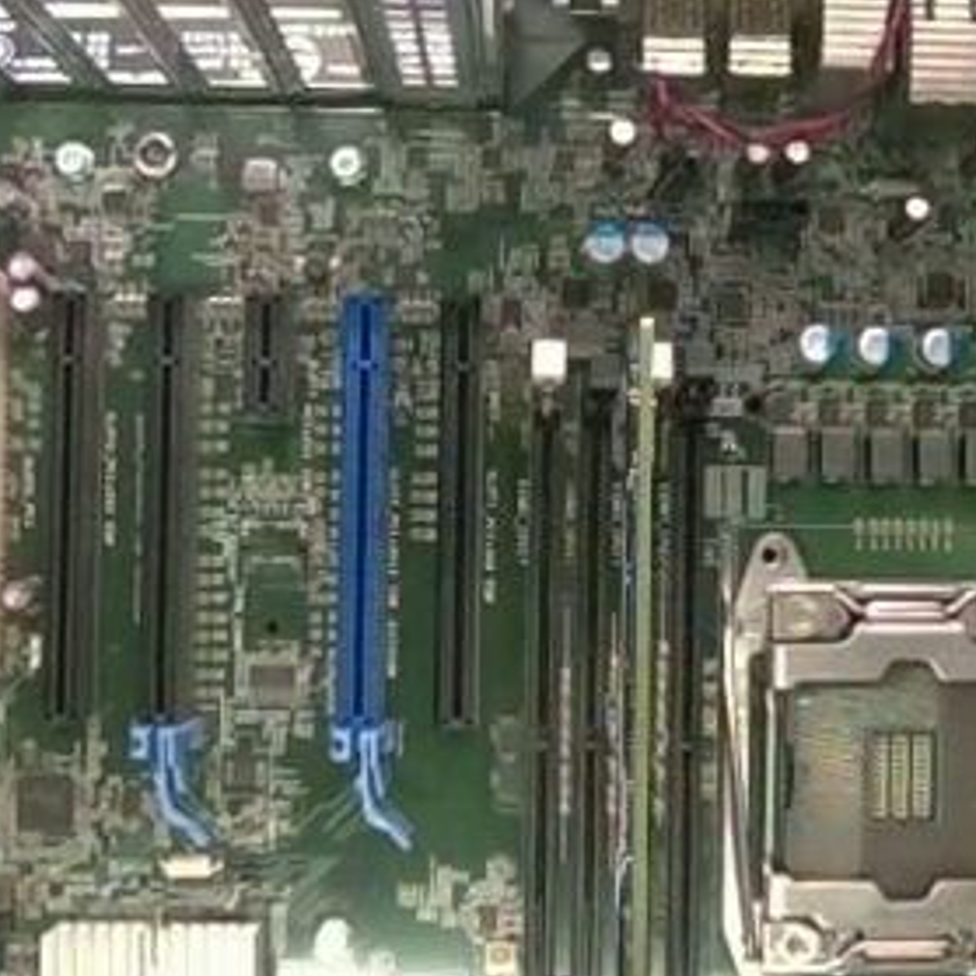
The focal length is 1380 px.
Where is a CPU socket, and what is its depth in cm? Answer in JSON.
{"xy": [907, 830], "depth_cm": 29.3}
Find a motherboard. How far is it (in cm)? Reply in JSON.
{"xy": [442, 568], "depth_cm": 29.3}
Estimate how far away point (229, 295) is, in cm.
29.5
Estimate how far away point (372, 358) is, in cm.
29.2
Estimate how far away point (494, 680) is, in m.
0.294
